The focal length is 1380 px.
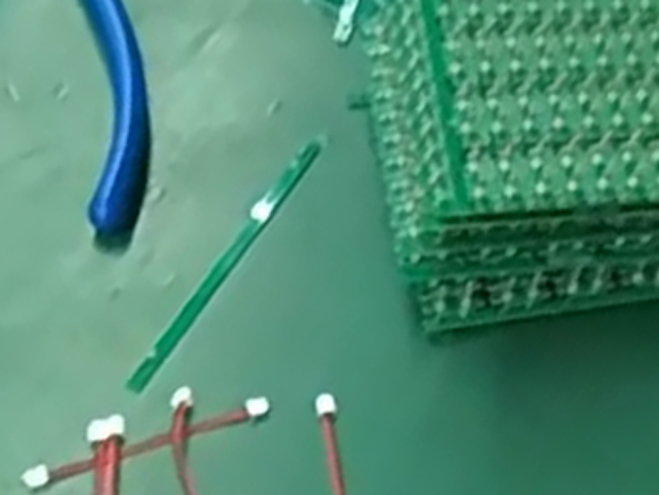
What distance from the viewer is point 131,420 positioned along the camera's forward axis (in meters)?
0.341

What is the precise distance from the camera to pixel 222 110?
39.8 cm

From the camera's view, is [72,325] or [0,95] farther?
[0,95]

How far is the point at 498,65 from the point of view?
0.339 meters

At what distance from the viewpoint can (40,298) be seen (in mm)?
362

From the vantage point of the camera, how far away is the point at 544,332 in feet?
1.176

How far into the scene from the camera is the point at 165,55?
41.3 cm

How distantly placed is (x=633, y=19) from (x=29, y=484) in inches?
7.37

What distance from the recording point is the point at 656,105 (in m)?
0.336

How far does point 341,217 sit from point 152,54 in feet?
0.271

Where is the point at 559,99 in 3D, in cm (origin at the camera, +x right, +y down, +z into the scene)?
(5.6, -3.6, 33.5)

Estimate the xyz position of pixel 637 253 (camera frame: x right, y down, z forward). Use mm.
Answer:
(80, 1, 354)

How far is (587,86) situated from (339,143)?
0.079 m

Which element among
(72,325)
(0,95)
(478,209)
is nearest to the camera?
(478,209)

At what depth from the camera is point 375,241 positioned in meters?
0.366

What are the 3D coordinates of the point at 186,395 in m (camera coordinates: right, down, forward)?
(-0.035, 0.036, 0.343)

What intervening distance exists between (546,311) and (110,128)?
0.127 metres

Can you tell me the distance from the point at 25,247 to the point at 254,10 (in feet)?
0.338

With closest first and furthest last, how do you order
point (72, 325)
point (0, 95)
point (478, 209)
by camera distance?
point (478, 209)
point (72, 325)
point (0, 95)

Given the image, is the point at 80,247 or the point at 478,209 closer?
the point at 478,209

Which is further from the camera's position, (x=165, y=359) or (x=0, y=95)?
(x=0, y=95)

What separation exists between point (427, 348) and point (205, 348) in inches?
2.22

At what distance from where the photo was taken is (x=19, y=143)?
39.0 cm
